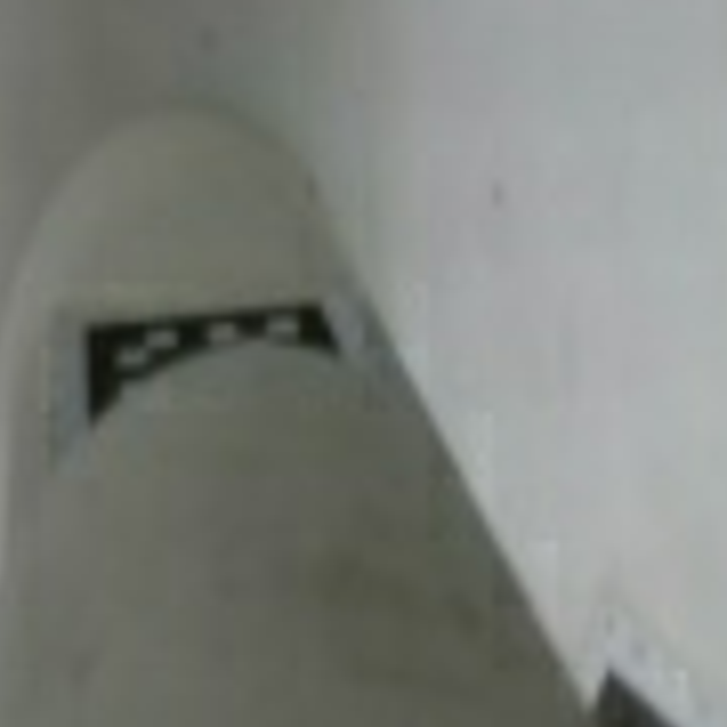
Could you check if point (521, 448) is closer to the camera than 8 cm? No
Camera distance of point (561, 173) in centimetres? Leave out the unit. 14.8
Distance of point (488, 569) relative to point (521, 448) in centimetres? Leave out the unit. 7.8
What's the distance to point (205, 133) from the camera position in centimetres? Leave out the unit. 13.5
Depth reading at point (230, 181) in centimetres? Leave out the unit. 13.0
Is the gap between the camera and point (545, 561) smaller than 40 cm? Yes
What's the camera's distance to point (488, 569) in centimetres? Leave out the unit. 7.4
